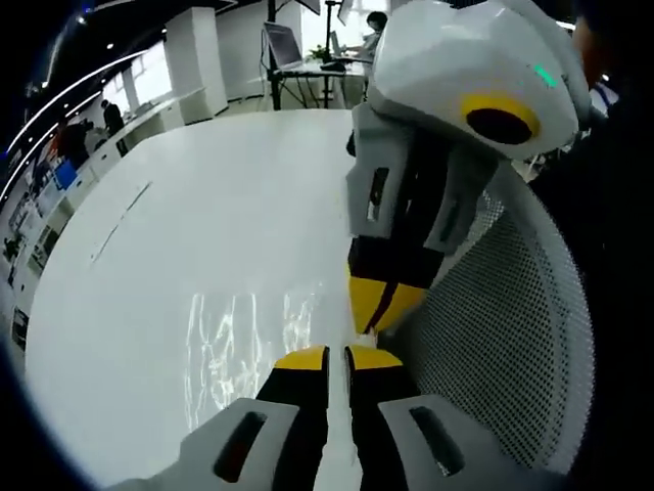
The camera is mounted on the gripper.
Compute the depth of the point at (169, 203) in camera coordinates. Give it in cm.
around 34.8cm
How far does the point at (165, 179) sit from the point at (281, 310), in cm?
around 48.3cm
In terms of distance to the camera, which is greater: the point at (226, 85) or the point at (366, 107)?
the point at (226, 85)
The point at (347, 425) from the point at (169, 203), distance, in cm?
around 47.8cm
